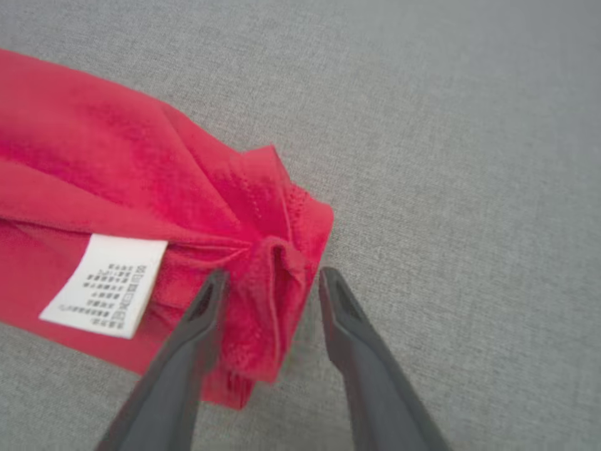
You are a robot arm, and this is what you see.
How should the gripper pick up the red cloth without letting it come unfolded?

Pinch through all the folded layers together and lift slowly, keeping the bundle level.

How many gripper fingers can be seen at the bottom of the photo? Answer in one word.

Two

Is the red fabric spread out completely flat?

No, it is folded and bunched up.

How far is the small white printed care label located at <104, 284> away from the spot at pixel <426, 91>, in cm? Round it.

17

